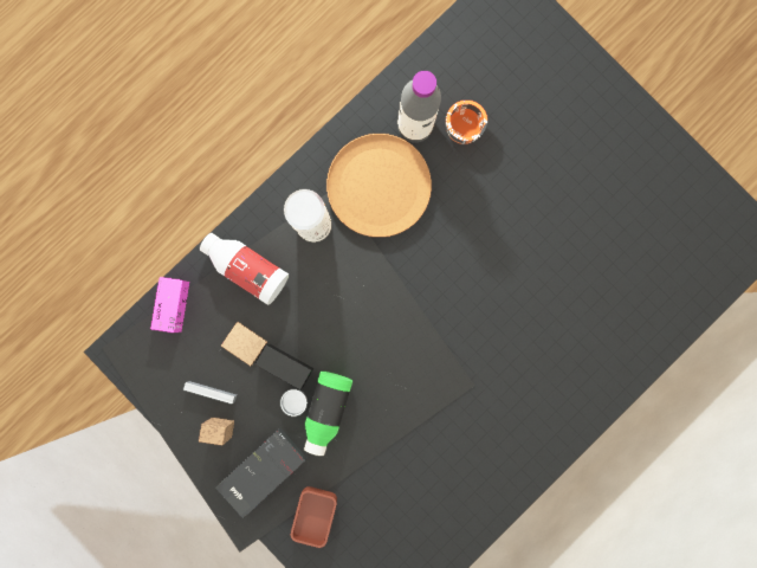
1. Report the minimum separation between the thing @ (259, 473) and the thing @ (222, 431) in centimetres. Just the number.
4
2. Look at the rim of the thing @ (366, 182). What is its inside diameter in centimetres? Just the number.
15
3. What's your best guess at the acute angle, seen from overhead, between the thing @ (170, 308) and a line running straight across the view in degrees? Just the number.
82
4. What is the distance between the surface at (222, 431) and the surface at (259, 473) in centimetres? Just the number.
9
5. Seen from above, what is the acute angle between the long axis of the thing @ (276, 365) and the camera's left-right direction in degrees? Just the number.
29
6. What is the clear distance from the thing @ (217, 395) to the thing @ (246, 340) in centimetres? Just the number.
5
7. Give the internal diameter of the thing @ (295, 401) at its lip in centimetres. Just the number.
4
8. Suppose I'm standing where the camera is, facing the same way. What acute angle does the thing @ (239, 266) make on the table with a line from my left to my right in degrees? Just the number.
33
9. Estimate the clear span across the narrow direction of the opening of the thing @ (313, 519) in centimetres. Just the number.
5
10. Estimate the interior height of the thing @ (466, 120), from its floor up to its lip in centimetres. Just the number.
4
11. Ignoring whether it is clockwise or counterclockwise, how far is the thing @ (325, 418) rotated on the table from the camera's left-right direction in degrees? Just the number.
73
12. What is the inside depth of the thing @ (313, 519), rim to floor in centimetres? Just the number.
2
